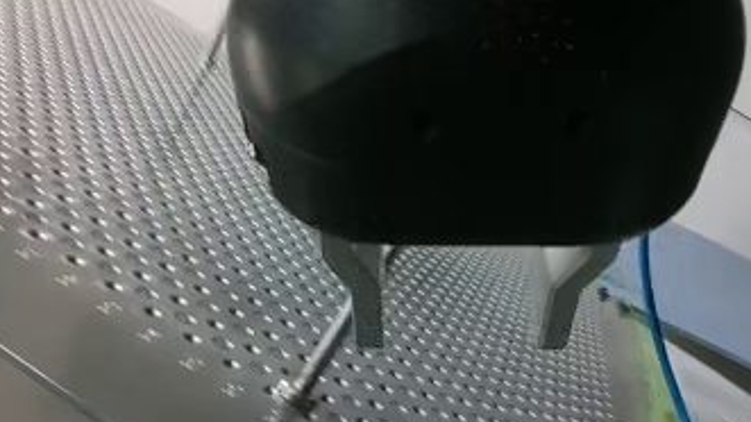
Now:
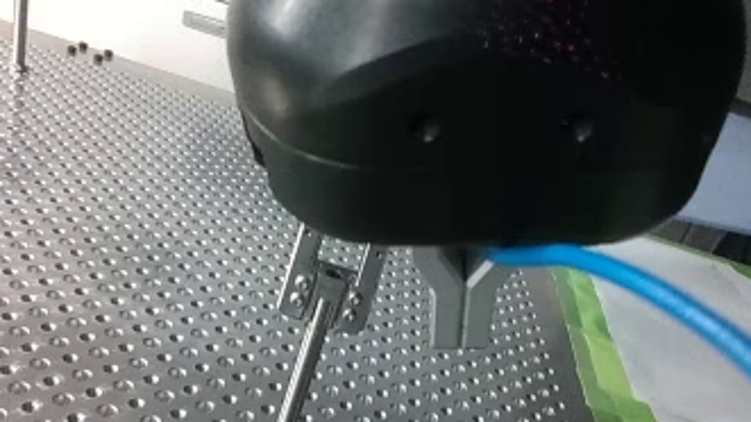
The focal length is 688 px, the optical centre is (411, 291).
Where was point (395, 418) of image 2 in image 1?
[448, 391]
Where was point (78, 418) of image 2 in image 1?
[165, 267]
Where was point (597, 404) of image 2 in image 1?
out of view
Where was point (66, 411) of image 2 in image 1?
[159, 259]
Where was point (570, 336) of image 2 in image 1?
[636, 411]
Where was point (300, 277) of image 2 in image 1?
hidden
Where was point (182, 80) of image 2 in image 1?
hidden
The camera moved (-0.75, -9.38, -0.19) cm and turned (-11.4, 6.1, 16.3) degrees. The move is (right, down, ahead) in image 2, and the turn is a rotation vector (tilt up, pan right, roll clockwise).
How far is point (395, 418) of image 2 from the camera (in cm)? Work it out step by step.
Same point in image 1: (448, 391)
Lens distortion: small
With the camera's turn undone = (448, 391) rotated by (11.4, -6.1, -16.3) degrees = (382, 251)
Parallax in y = 251 − 418 = -167 px
Pixels from centre = 251 − 291 = -40 px
Depth = (focal length × move down − pixels from centre × move ahead) / parallax = (688 × (-9.38) − (-40) × (-0.19)) / (-167) = (-6453.44 − 7.6) / (-167) = -6461.04 / (-167) = 38.7 cm
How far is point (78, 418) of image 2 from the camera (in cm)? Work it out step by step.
Same point in image 1: (165, 267)
Lens distortion: small
With the camera's turn undone = (165, 267) rotated by (11.4, -6.1, -16.3) degrees = (58, 211)
Parallax in y = 211 − 418 = -207 px
Pixels from centre = 211 − 291 = -80 px
Depth = (focal length × move down − pixels from centre × move ahead) / parallax = (688 × (-9.38) − (-80) × (-0.19)) / (-207) = (-6453.44 − 15.2) / (-207) = -6468.64 / (-207) = 31.2 cm
